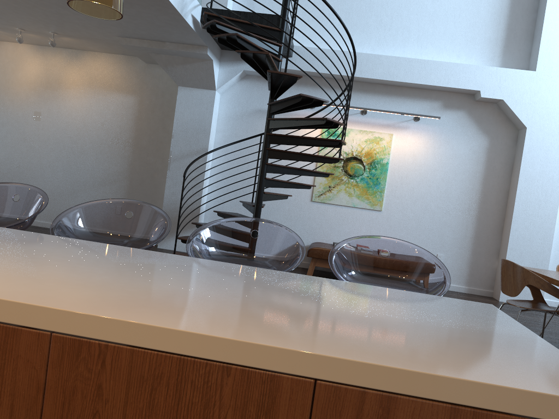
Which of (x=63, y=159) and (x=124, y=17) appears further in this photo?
(x=63, y=159)

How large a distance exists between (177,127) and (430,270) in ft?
19.6

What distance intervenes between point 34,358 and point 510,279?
411cm

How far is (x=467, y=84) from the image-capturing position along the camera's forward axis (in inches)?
277

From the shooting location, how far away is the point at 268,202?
25.2 ft

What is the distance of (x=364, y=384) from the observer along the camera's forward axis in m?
0.95

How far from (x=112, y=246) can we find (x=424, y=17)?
271 inches

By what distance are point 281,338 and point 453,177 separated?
273 inches

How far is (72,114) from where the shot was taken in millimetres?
8010

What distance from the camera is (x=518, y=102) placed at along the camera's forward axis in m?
6.95

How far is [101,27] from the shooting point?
648 cm

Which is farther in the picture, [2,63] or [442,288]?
[2,63]

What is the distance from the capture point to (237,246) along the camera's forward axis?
7.69 feet

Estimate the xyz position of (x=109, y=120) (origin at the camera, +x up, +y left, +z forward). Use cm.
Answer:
(146, 279, 794)

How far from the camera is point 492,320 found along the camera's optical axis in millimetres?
1501

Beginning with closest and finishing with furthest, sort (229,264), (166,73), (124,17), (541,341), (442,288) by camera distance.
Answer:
(541,341)
(229,264)
(442,288)
(124,17)
(166,73)

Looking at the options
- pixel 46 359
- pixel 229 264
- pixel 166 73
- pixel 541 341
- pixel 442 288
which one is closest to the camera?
pixel 46 359

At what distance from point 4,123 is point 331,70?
5.52 metres

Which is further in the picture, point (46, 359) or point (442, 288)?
point (442, 288)

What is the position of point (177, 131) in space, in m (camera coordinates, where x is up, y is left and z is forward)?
(1.21, 1.58, 7.51)

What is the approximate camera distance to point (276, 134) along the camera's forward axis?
19.9ft

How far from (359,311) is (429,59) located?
685 cm

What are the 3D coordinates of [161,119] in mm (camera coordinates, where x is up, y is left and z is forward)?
(1465, 1916, 7849)
